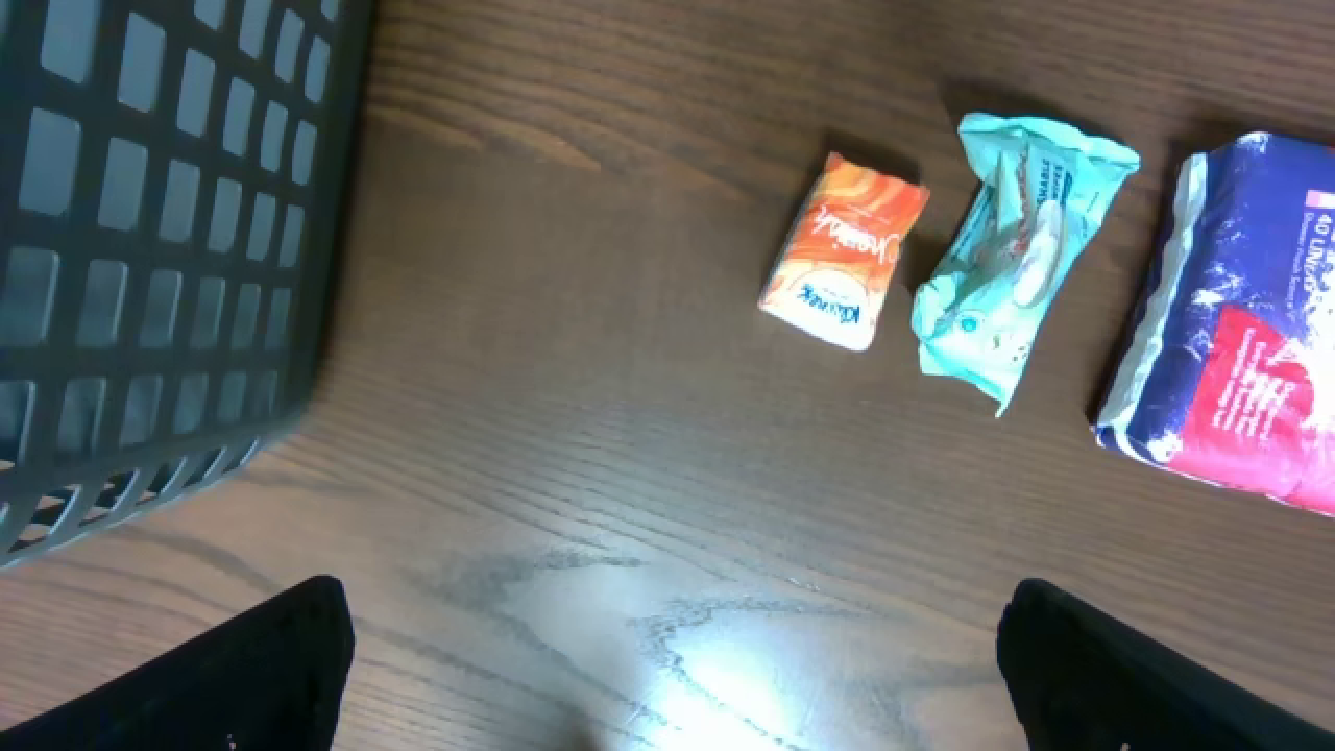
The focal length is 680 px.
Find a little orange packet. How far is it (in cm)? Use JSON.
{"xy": [831, 274], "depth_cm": 28.5}
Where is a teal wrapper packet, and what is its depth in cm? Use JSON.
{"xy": [1054, 170], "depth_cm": 27.1}
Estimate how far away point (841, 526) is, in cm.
32.1
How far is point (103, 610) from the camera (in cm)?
36.0
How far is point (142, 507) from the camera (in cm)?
24.3
